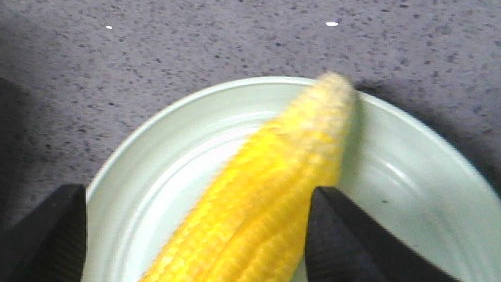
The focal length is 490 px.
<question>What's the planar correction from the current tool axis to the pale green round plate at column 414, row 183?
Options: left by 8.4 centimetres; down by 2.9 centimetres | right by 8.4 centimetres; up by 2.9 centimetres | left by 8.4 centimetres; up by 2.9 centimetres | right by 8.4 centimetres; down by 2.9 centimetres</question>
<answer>right by 8.4 centimetres; down by 2.9 centimetres</answer>
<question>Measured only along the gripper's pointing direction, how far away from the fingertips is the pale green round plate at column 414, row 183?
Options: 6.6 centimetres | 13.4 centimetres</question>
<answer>6.6 centimetres</answer>
